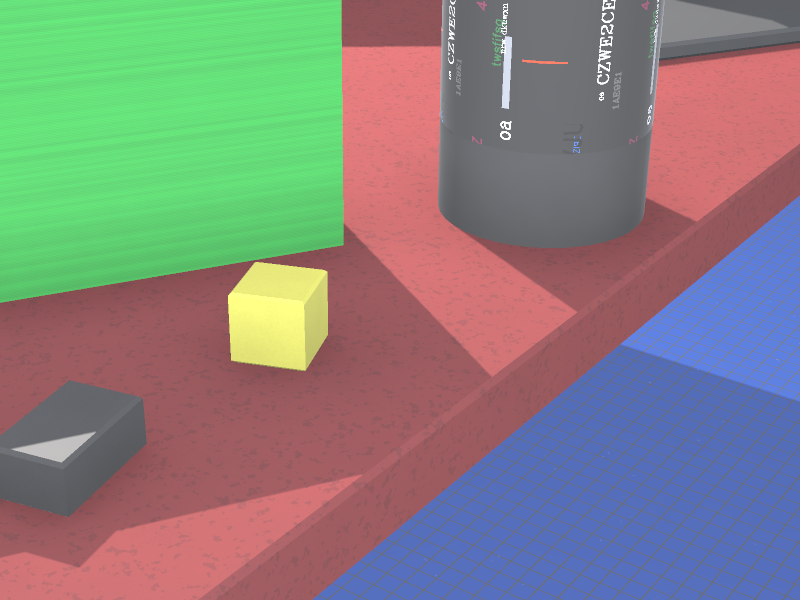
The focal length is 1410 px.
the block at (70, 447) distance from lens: 40.0 centimetres
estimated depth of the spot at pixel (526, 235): 56.6 centimetres
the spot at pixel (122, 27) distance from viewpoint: 49.5 centimetres
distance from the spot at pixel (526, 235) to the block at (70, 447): 23.0 centimetres
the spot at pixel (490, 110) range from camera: 54.9 centimetres
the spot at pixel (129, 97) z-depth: 50.6 centimetres
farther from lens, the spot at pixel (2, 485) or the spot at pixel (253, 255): the spot at pixel (253, 255)
